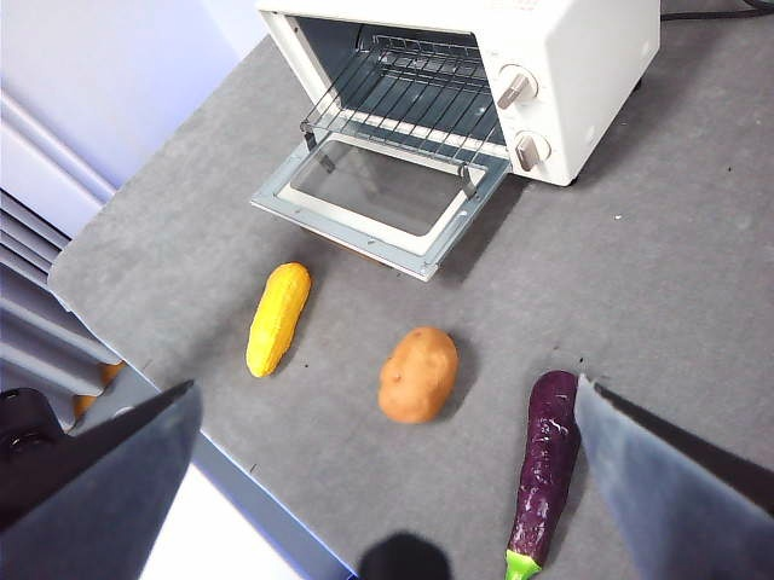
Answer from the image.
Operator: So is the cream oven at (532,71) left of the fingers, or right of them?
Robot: Compared with the jaws, the cream oven at (532,71) is off to the right.
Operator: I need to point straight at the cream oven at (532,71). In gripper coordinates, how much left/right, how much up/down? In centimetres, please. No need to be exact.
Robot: To center the cream oven at (532,71) on the tool axis, the gripper moves 11cm right and 8cm up.
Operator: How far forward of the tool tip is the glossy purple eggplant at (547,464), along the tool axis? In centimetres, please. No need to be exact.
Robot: The glossy purple eggplant at (547,464) lies ahead of the gripper tips, along the gripper axis, by 22cm.
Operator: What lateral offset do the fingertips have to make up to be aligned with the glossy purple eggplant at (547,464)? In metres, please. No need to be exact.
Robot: The lateral move that lines the hand up with the glossy purple eggplant at (547,464) is 0.11m right.
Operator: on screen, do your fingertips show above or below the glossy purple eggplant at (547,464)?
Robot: The fingertips appear above the glossy purple eggplant at (547,464) in the shot.
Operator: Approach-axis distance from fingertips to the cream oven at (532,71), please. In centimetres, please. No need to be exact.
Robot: For the fingertips to be even with the cream oven at (532,71), the arm must advance 36cm.
